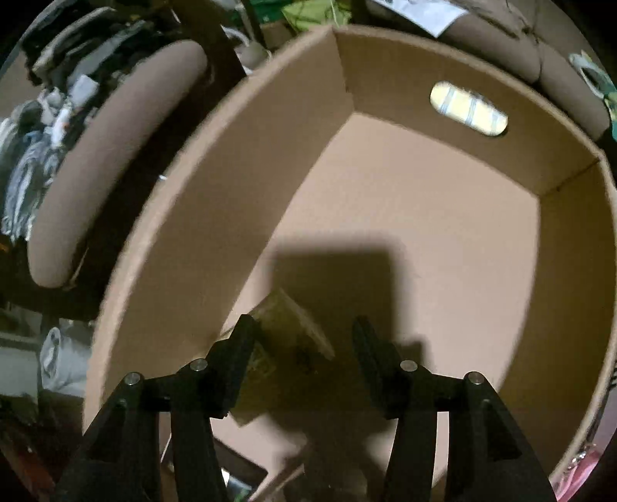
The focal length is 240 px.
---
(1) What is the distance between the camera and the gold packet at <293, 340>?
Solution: Approximately 120 mm
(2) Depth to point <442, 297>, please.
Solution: Approximately 134 mm
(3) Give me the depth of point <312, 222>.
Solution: Approximately 165 mm
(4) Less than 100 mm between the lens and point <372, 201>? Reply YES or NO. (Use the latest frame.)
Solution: NO
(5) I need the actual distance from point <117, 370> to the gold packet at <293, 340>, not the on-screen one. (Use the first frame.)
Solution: Approximately 97 mm
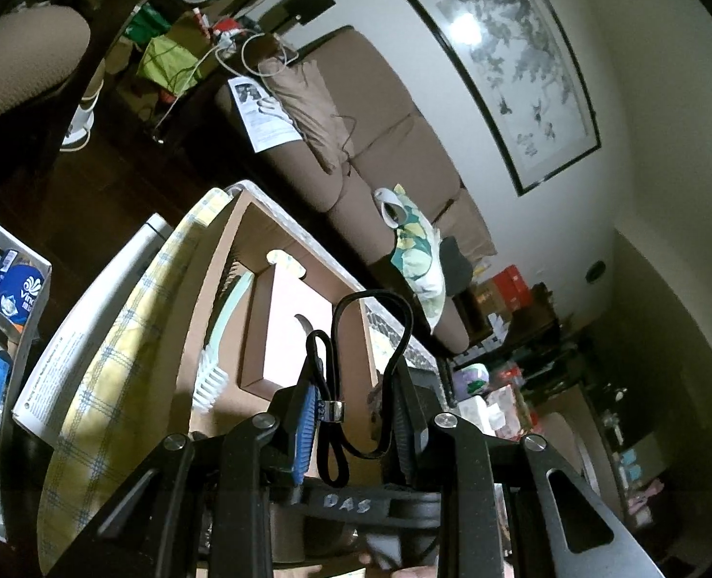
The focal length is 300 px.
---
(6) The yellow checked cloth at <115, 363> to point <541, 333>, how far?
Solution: Approximately 3041 mm
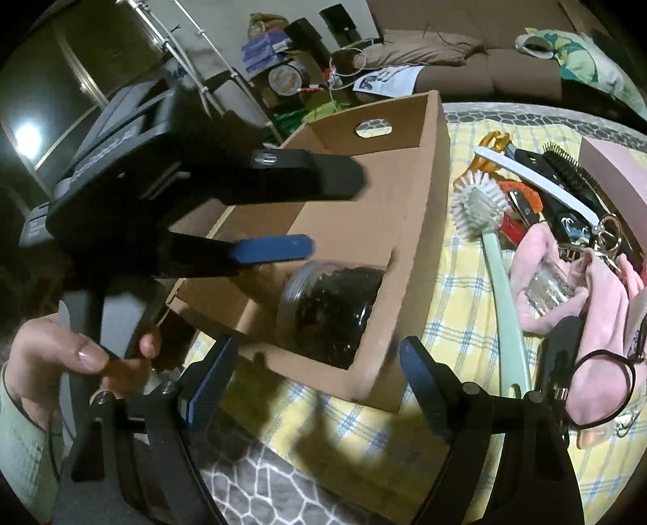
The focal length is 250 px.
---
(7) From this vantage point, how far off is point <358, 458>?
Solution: Approximately 144 mm
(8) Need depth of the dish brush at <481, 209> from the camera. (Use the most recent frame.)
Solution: Approximately 178 mm
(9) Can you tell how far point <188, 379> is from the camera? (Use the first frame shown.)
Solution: Approximately 68 mm
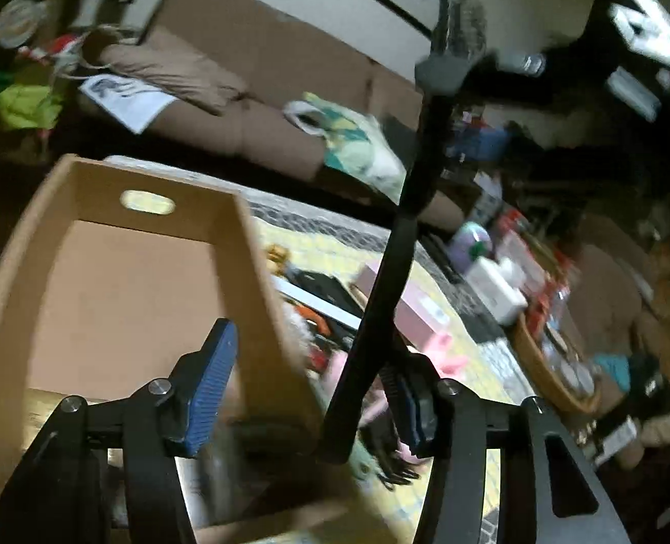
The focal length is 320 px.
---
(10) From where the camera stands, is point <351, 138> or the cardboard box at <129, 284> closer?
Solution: The cardboard box at <129, 284>
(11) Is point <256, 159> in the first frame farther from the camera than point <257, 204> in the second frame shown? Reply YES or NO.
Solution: NO
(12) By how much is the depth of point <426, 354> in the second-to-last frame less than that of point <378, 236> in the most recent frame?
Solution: 669 mm
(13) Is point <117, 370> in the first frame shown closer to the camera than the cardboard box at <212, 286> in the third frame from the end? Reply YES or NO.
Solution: YES
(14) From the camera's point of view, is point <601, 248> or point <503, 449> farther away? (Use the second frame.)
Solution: Point <601, 248>
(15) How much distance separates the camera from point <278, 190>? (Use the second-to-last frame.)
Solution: Approximately 85 mm
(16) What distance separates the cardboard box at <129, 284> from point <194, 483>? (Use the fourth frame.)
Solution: Approximately 225 mm
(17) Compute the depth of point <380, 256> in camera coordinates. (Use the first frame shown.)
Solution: Approximately 149 mm
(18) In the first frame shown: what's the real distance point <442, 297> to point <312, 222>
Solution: Approximately 102 mm
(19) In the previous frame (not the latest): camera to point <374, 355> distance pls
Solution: Approximately 103 mm
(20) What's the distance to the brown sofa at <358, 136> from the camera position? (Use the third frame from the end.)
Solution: Approximately 1413 mm
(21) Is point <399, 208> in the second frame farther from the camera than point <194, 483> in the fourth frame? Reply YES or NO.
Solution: YES
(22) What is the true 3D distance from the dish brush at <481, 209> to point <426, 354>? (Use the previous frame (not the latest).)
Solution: Approximately 154 mm
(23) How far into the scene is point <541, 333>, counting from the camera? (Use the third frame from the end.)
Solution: Approximately 2464 mm
